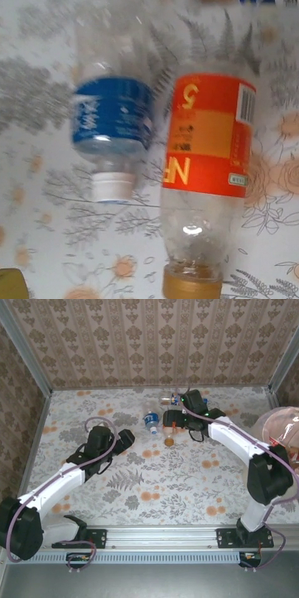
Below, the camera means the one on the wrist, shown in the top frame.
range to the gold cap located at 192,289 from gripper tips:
11.9 cm
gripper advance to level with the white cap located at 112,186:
13.3 cm
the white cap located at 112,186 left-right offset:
left: 5.0 cm
